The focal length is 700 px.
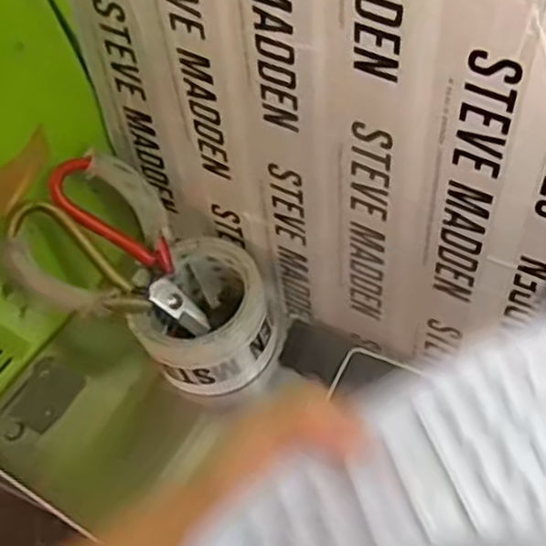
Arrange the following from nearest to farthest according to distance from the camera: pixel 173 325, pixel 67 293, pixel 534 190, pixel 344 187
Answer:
pixel 534 190, pixel 344 187, pixel 67 293, pixel 173 325

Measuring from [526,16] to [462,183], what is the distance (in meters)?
0.102

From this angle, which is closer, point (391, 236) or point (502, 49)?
point (502, 49)

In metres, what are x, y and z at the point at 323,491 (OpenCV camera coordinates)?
(0.021, 0.090, 0.286)

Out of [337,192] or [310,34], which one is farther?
[337,192]

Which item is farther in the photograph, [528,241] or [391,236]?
[391,236]

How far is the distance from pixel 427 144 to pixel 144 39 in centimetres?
19.7

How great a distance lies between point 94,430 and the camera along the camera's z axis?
0.758m

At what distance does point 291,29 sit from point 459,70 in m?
0.098

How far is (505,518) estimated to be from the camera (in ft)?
0.803

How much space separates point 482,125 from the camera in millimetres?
330

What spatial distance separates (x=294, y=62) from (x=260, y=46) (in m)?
0.023

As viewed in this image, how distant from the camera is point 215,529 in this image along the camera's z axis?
0.297 metres

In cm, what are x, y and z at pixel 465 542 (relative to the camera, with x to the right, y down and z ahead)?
(7.0, 9.8, 24.6)

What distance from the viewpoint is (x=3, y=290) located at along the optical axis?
21.30 inches

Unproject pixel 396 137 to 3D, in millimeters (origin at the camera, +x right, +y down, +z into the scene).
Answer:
(68, -74, 372)

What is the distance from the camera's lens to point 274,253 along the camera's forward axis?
0.527m

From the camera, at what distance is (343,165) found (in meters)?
0.412

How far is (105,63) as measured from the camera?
48.5 centimetres

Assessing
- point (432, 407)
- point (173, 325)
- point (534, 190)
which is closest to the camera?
point (432, 407)

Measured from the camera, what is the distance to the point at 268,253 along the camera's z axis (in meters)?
0.534

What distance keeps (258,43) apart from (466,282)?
0.185 metres
